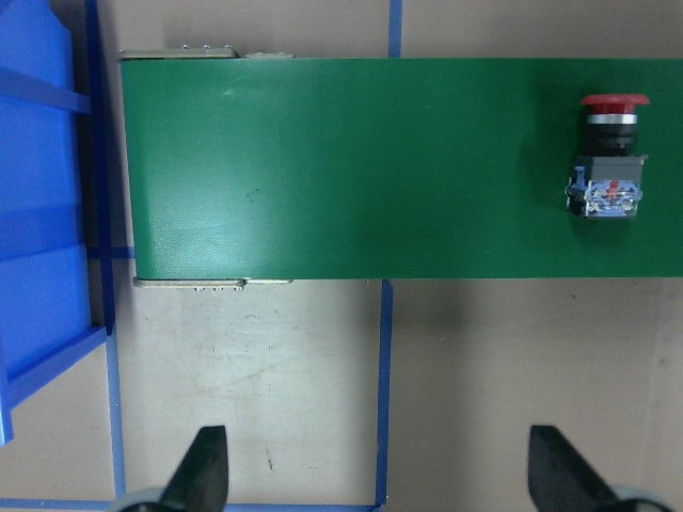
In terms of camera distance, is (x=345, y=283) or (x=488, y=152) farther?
(x=345, y=283)

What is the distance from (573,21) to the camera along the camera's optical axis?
39.2 cm

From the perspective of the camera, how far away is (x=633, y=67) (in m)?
0.333

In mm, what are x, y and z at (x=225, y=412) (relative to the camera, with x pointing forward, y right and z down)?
(445, -106, 139)

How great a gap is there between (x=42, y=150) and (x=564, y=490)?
0.375 meters

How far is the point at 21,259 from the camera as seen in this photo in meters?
0.327

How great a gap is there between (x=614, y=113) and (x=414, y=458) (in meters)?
0.326

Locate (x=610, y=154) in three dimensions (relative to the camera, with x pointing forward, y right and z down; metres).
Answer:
(0.324, 0.175, -0.068)

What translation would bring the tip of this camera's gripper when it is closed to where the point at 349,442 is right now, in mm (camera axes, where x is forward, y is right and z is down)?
(290, -8, 110)

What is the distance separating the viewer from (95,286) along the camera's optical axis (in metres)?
0.424

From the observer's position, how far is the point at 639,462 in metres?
0.455

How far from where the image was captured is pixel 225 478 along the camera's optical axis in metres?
0.144

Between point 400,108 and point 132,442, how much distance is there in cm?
37.1

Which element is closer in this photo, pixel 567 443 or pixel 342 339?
pixel 567 443

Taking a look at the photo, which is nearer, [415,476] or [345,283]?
[345,283]

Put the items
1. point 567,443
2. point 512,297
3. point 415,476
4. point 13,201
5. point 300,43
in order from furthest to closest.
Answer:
point 415,476
point 512,297
point 300,43
point 13,201
point 567,443

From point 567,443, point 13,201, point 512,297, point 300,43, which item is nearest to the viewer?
point 567,443

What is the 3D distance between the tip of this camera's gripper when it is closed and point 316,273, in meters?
0.201

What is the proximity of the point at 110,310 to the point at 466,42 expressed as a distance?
1.220 feet

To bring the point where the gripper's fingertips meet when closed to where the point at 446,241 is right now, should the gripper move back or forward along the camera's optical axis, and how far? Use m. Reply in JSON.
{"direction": "forward", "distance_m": 0.190}

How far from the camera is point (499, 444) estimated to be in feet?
1.481

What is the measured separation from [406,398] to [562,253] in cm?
18.7

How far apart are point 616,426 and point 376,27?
40.7 cm

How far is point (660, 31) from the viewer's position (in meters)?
0.394

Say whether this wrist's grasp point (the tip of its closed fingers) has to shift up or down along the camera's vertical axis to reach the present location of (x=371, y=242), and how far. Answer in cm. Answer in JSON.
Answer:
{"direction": "up", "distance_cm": 6.8}

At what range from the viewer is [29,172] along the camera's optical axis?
1.095 ft

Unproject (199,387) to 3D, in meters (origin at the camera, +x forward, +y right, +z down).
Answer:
(0.441, -0.129, 0.116)
